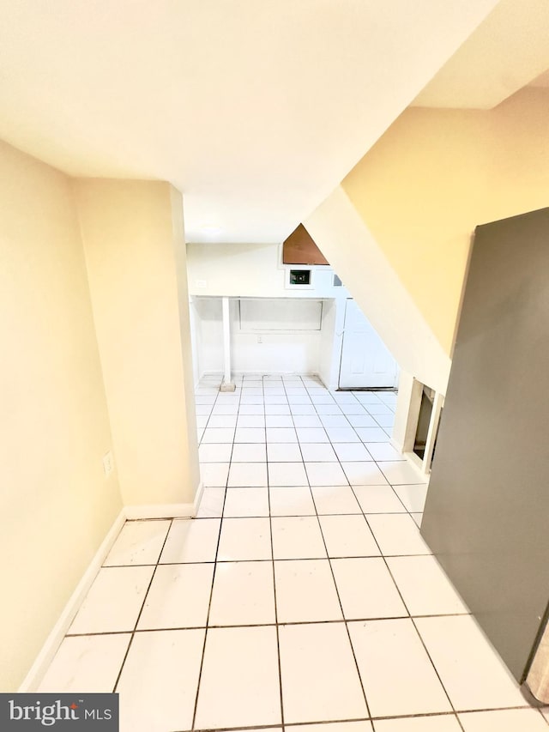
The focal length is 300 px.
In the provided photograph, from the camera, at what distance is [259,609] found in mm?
1375

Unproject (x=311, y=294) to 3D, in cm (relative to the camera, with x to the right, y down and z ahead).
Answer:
(48, -91, 386)

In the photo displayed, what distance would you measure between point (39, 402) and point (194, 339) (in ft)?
9.77

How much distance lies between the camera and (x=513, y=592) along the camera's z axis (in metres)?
1.15

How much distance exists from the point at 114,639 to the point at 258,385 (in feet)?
10.5

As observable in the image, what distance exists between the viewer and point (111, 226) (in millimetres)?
1407

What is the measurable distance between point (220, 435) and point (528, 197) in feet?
8.80

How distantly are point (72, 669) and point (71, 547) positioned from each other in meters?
0.42

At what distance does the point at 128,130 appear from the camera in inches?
34.9

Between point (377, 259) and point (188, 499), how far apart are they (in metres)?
1.79

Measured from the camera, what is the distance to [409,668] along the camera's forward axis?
1.19 m

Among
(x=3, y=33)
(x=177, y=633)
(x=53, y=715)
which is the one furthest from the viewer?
(x=177, y=633)

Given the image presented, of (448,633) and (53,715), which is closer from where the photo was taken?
(53,715)

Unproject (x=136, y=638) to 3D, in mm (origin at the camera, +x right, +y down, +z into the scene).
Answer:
(-576, 1141, 1256)

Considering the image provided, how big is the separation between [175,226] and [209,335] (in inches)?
123

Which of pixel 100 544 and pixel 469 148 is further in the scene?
pixel 100 544

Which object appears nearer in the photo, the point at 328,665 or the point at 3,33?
the point at 3,33

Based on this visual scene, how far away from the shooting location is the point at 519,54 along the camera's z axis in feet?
3.35

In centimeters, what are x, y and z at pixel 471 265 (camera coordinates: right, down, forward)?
(90, -46, 138)

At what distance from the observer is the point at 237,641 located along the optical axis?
126 centimetres

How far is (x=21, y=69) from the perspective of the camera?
0.62 metres

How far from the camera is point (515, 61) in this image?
1.05 metres

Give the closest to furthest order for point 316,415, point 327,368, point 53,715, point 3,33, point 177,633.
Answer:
point 3,33 < point 53,715 < point 177,633 < point 316,415 < point 327,368
